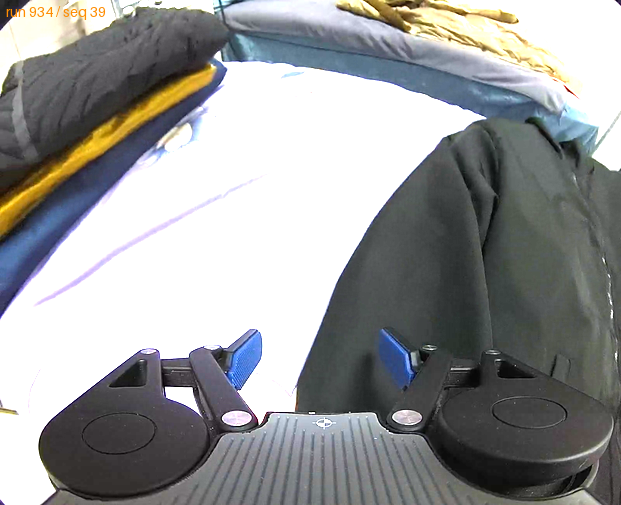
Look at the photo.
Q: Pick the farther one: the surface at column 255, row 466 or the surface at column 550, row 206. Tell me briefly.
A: The surface at column 550, row 206, I'd say.
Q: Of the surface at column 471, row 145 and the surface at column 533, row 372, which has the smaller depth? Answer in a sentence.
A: It looks like the surface at column 533, row 372 is nearer.
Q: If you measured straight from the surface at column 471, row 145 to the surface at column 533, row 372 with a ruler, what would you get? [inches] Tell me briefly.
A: roughly 12.2 in
